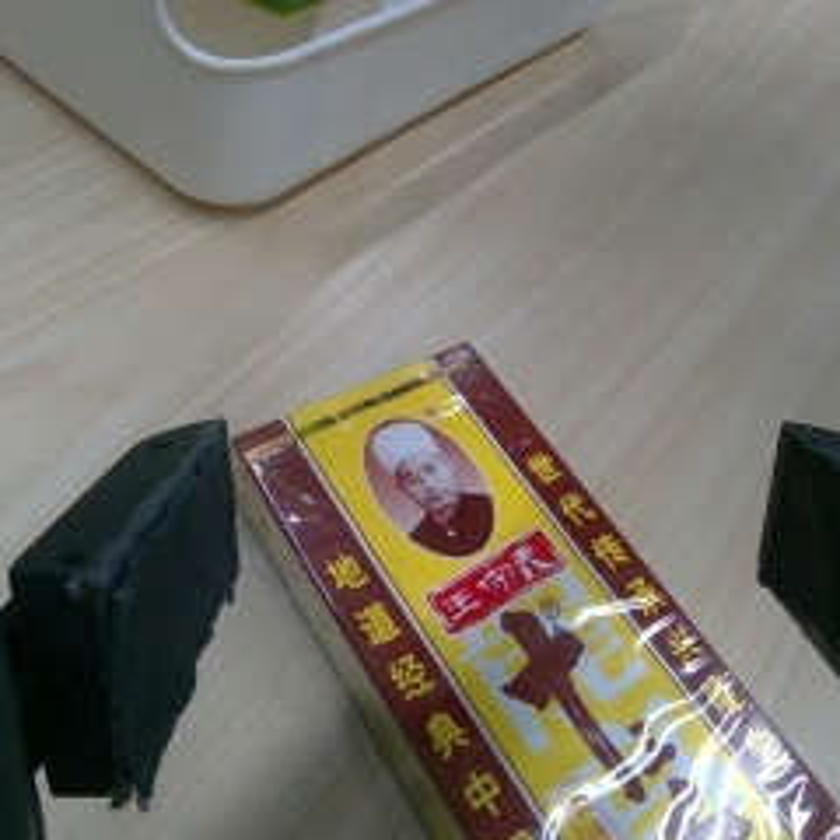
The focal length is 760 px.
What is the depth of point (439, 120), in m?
0.260
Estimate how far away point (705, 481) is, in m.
0.197
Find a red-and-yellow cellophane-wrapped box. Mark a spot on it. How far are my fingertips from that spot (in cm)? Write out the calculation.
Where the fingertips would meet: at (498, 470), depth ≈ 11.4 cm
Red-and-yellow cellophane-wrapped box: at (561, 712), depth ≈ 13.1 cm
Forward = object depth − fingertip depth = 13.1 − 11.4 = 1.7 cm
Right of the fingertips ≈ 1.3 cm
Down from the fingertips ≈ 4.3 cm
Straight-line distance = √(forward² + right² + down²) = √(1.7² + 1.3² + 4.3²) = 4.8 cm
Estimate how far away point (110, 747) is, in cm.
6.6
